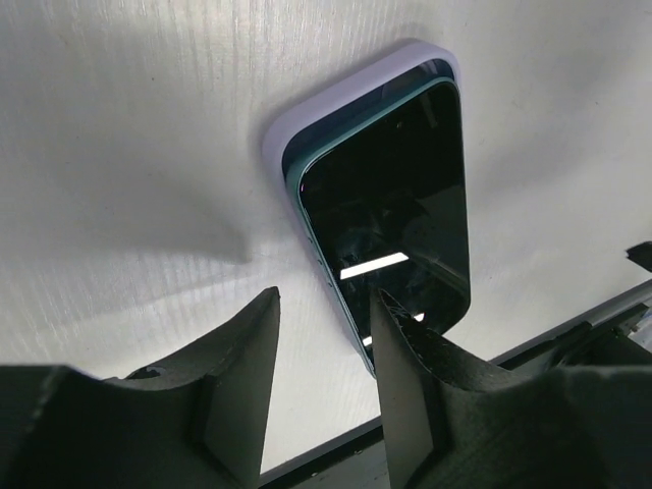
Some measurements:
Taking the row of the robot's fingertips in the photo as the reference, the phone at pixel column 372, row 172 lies above it.
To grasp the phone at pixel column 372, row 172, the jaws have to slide right.
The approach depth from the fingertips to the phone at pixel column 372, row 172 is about 28 millimeters.
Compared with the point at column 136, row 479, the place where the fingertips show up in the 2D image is higher.
